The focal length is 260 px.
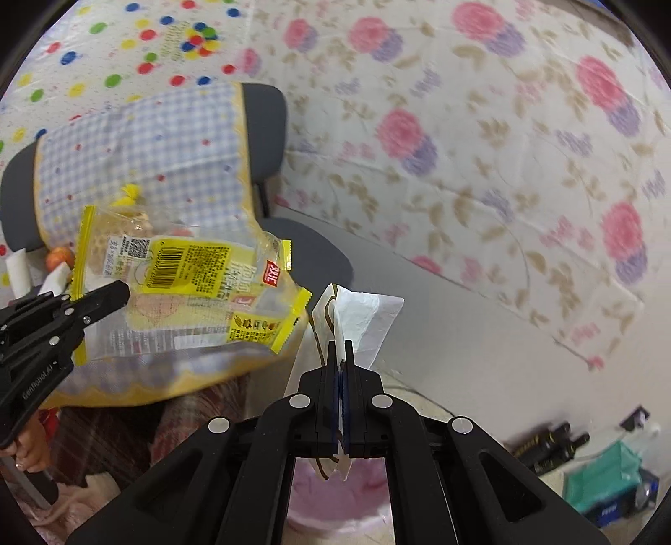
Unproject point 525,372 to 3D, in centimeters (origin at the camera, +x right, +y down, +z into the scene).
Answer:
(45.1, 21.0, 47.7)

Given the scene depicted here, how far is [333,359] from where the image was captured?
0.107 meters

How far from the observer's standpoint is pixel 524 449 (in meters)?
0.479

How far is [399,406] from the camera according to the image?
0.075 meters

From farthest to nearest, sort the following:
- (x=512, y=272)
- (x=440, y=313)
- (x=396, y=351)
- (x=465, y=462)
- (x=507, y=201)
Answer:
(x=396, y=351) → (x=440, y=313) → (x=512, y=272) → (x=507, y=201) → (x=465, y=462)

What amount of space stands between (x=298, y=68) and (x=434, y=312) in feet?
2.479

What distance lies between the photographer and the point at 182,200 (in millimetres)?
496

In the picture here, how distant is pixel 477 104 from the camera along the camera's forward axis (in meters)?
0.337

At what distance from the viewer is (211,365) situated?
28.4cm

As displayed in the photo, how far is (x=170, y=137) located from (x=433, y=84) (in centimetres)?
56.5

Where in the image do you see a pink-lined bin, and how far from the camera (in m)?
(331,491), 0.456 m

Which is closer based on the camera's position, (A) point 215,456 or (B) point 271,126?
(A) point 215,456

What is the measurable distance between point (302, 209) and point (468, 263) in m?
0.492

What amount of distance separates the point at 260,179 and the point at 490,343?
67.2 centimetres

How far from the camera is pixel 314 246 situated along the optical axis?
0.464 metres

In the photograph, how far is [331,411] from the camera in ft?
0.253

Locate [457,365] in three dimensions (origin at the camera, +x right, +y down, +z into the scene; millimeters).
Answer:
(314, 211, 607)

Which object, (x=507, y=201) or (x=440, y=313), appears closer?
(x=507, y=201)
